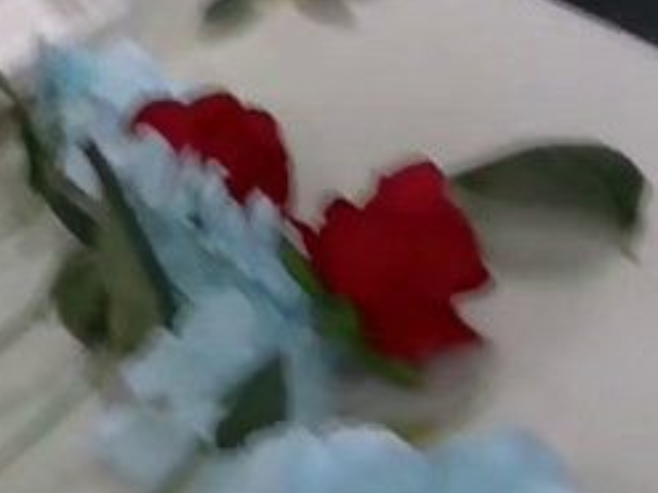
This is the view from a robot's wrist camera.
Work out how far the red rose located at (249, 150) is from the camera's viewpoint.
Approximately 47.8 cm.
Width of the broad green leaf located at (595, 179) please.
Around 3.5 cm, I'd say.
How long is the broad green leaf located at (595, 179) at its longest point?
Roughly 7.6 cm at its longest.
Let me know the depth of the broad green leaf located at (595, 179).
Close to 47.9 cm.
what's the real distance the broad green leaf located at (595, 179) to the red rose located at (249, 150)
Roughly 15.9 cm in a straight line.
